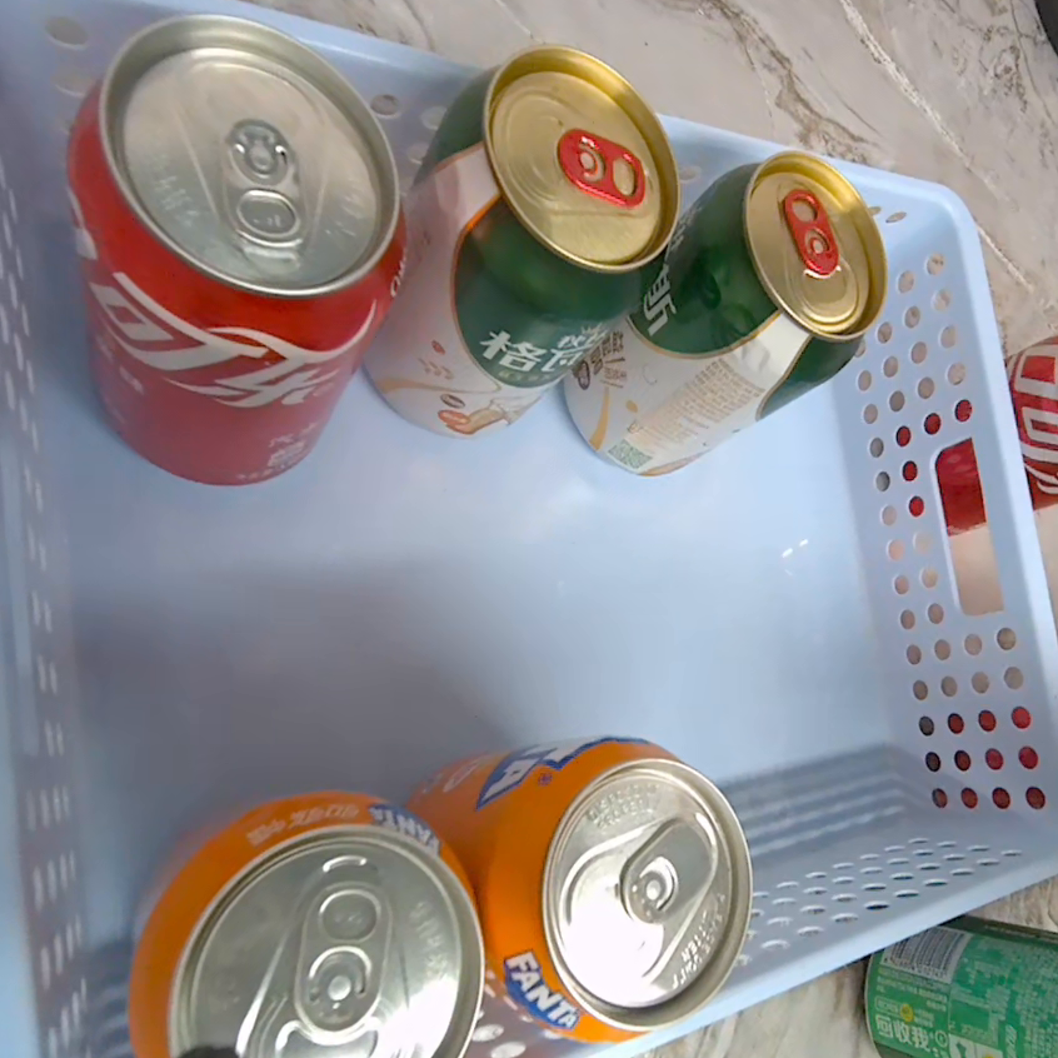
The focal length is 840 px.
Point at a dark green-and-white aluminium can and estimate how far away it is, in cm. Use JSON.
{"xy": [765, 284], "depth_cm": 22.7}
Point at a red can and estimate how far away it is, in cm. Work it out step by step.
Location: (233, 164)
Opposite edges: (83, 264), (401, 229)
Size in the image = √((401 − 83)² + (264 − 229)²) = 320 px
Real size ≈ 6.1 cm
Depth = focal length × real size ÷ size in the image = 840 × 6.1 ÷ 320 = 16.0 cm
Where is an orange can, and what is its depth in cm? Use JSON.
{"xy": [599, 837], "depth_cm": 18.1}
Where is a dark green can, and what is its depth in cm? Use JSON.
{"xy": [983, 998], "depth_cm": 30.1}
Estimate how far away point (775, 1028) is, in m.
0.333
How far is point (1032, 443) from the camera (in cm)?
34.1
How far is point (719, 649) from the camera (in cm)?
34.1
